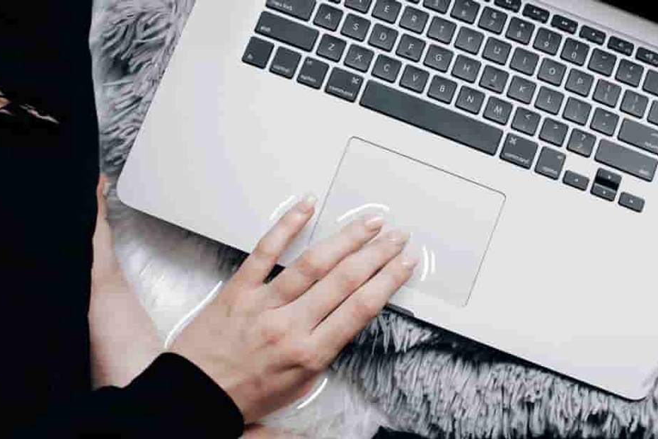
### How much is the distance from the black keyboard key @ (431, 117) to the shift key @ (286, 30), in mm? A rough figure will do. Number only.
108

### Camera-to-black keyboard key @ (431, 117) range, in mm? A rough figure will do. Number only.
775

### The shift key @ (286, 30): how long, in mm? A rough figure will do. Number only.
40

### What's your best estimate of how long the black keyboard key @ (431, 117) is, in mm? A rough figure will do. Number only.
92

